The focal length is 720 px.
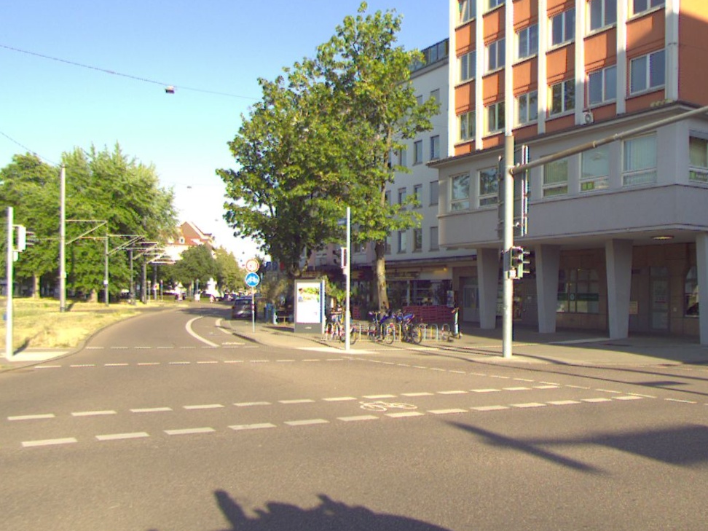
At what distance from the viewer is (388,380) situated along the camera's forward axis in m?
13.1

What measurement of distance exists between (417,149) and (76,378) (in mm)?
42745

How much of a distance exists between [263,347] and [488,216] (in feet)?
46.9

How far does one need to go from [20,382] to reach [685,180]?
21.5 meters

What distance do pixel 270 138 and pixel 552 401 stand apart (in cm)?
3215

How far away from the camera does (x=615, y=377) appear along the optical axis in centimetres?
1415

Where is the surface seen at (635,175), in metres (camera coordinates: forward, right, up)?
(26.30, 10.32, 3.14)

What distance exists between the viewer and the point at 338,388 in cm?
1172

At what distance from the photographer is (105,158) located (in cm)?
7296

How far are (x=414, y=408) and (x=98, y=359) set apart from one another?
10.2m

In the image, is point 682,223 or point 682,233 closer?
point 682,223

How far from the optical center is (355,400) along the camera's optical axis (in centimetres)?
1020

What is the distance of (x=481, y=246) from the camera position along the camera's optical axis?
3656 cm

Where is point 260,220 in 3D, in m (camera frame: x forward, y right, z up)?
(40.24, -5.13, 2.39)

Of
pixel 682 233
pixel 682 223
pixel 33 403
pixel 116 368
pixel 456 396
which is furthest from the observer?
pixel 682 233

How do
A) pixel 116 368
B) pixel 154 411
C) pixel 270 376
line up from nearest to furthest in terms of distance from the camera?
pixel 154 411
pixel 270 376
pixel 116 368

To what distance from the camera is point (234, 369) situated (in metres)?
14.8

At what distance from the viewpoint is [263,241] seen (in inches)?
1738

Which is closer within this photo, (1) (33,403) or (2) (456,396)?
(1) (33,403)

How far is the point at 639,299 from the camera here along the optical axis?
110 feet

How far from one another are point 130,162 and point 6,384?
222ft

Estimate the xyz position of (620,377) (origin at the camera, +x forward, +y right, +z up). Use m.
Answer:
(14.12, 5.29, -2.15)

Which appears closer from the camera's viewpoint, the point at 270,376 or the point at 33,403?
the point at 33,403
